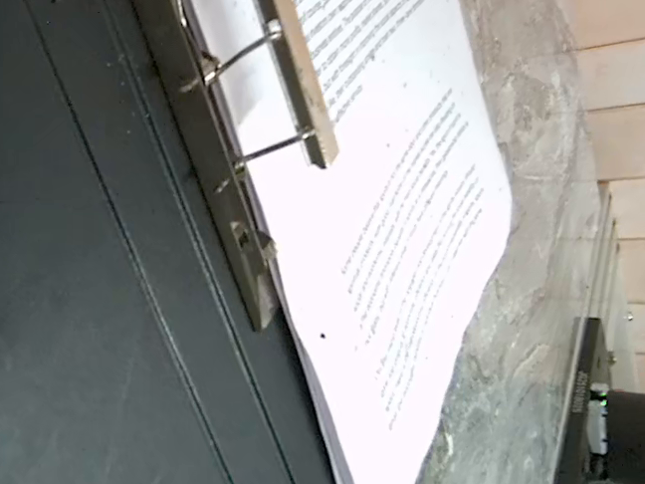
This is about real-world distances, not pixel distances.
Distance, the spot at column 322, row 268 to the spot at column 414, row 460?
The distance is about 9.2cm.

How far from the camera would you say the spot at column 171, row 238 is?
It's 14.9cm away.

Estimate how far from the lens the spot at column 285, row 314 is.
19.2cm or so.

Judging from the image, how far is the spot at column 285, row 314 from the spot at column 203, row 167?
That's roughly 5.3cm.

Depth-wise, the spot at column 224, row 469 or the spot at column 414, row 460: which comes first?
The spot at column 224, row 469 is closer.

